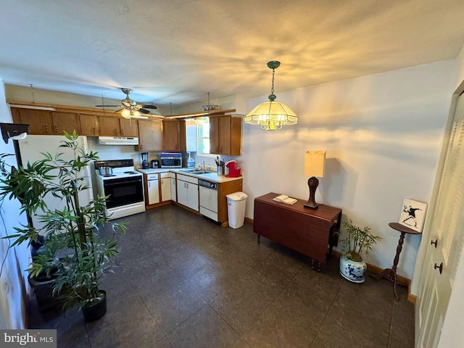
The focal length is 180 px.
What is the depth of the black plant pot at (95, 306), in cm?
167.6
